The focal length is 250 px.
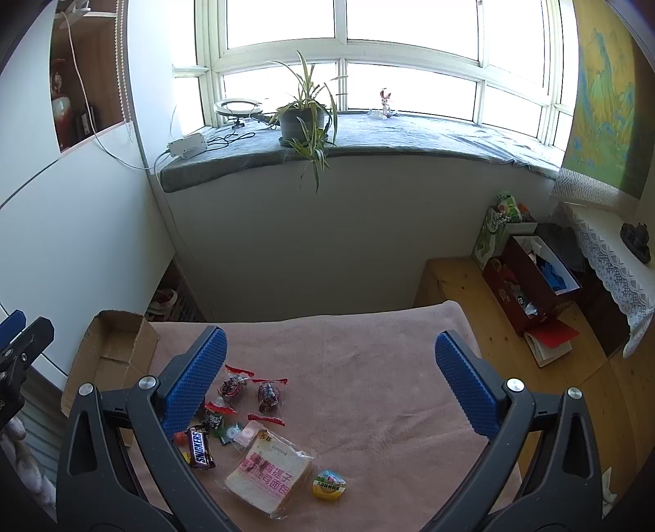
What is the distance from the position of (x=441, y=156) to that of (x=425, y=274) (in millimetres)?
474

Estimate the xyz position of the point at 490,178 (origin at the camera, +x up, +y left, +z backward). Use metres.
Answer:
(0.279, -0.557, -0.704)

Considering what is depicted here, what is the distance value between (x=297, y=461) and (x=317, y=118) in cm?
71.3

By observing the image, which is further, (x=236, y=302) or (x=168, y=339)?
(x=236, y=302)

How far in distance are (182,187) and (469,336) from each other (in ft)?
2.762

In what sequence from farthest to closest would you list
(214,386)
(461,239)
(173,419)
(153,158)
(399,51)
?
(399,51) → (461,239) → (153,158) → (214,386) → (173,419)

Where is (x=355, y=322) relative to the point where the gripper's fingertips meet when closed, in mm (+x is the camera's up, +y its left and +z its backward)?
(-76, -47, -311)

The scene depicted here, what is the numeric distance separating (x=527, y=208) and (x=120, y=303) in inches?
57.03

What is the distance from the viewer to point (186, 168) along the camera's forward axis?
2.094 ft

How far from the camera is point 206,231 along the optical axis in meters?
0.771

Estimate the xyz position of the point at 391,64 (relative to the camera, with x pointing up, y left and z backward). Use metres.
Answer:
(1.055, -0.345, -1.036)

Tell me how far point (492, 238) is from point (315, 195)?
0.651m

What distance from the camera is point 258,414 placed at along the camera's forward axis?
306mm

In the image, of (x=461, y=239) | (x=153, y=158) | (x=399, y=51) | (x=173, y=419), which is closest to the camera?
(x=173, y=419)

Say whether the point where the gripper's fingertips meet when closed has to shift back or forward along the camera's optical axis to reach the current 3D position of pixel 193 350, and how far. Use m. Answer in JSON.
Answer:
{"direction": "back", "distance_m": 0.043}

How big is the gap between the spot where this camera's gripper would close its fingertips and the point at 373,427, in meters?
0.267

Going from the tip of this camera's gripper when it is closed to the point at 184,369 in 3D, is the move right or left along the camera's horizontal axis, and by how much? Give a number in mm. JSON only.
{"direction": "left", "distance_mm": 55}

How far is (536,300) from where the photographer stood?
60.7 cm

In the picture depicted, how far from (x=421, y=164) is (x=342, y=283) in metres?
0.521

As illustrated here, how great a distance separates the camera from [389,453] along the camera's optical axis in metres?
0.260

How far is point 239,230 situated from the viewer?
0.780 metres

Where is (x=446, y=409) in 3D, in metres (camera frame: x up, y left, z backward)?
(-0.224, -0.175, -0.298)

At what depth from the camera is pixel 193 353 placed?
85 millimetres

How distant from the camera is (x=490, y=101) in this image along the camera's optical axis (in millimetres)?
1144

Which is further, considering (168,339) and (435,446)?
(168,339)

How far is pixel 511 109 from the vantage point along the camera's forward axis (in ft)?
3.810

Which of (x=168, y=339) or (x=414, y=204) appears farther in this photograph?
(x=414, y=204)
